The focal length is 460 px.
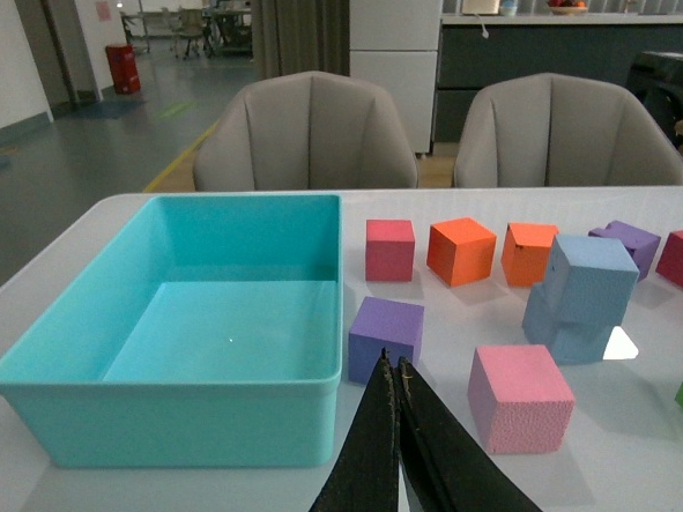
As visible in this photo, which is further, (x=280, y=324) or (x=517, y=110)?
(x=517, y=110)

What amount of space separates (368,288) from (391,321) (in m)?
0.16

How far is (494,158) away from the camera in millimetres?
1009

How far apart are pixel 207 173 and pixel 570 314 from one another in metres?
0.75

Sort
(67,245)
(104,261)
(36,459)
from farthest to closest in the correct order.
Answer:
(67,245)
(104,261)
(36,459)

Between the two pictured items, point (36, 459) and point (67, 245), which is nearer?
point (36, 459)

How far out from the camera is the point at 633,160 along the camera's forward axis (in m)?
0.98

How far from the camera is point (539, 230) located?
1.879 feet

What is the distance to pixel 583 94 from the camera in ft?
3.37

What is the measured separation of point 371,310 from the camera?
1.404 feet

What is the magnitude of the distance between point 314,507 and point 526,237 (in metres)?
0.55

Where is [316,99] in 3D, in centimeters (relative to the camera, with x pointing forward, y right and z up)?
(101.0, -5.6, 34.1)

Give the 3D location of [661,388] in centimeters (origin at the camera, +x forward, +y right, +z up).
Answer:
(42.7, 29.9, -12.4)

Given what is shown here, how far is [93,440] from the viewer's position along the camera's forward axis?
326 mm

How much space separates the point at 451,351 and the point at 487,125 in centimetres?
68.5

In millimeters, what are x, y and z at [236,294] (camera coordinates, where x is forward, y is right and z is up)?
(561, -128, -46)

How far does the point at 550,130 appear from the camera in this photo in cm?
103.7

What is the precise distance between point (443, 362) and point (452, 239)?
0.16 meters

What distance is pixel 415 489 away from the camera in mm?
78

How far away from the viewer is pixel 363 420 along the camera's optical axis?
0.08 m

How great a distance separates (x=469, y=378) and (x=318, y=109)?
0.74 m

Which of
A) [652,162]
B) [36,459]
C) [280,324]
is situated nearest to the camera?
[36,459]
